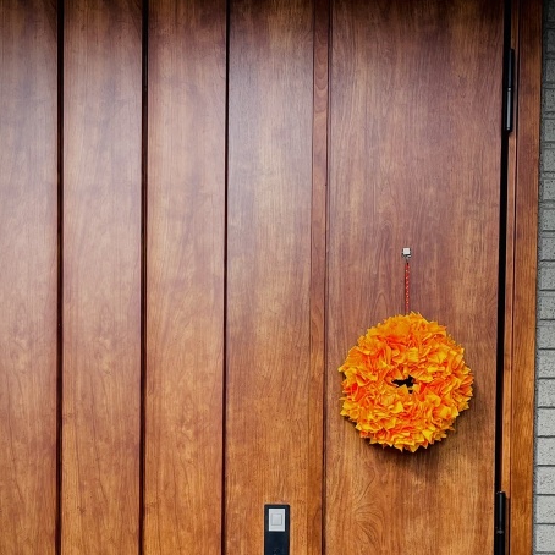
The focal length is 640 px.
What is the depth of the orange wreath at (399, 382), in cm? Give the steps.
Edges: (410, 312), (410, 453)
Real size ≈ 27.4 cm
Size in pixels = 453 - 312 = 141 px
Distance = focal length × real size / size in pixels = 640 × 27.4 / 141 = 124.4 cm
